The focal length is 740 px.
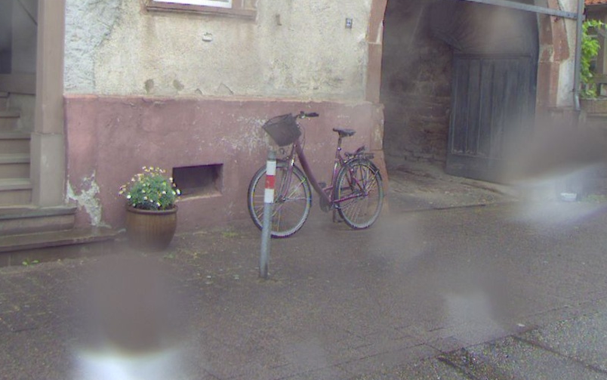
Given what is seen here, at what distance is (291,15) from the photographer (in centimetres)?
763

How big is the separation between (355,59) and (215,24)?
2029 mm

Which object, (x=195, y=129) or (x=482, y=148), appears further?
(x=482, y=148)

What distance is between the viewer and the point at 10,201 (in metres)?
5.96

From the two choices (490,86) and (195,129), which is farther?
(490,86)

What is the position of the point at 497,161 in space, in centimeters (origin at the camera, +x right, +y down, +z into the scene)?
(295, -45, 1179)

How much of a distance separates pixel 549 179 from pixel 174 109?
677cm

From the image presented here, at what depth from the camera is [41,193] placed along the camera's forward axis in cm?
604

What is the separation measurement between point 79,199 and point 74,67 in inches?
42.2

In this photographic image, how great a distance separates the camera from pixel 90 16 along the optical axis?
6.05 meters

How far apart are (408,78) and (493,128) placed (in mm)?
1946

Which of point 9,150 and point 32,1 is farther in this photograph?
point 9,150

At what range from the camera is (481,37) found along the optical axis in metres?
11.8

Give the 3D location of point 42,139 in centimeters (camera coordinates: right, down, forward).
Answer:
(-215, -39, 594)

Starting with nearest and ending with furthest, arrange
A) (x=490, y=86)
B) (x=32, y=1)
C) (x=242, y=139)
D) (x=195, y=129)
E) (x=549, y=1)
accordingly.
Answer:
1. (x=32, y=1)
2. (x=195, y=129)
3. (x=242, y=139)
4. (x=549, y=1)
5. (x=490, y=86)

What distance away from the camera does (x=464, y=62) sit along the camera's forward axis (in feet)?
39.5

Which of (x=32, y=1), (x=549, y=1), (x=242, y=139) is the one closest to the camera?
(x=32, y=1)

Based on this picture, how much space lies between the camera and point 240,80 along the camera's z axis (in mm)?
7227

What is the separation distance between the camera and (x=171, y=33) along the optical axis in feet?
21.8

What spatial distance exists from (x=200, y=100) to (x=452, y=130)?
6.35 meters

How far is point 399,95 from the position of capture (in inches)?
521

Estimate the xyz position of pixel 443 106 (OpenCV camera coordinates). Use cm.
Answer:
(231, -136, 1265)

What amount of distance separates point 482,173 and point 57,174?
7.61 meters
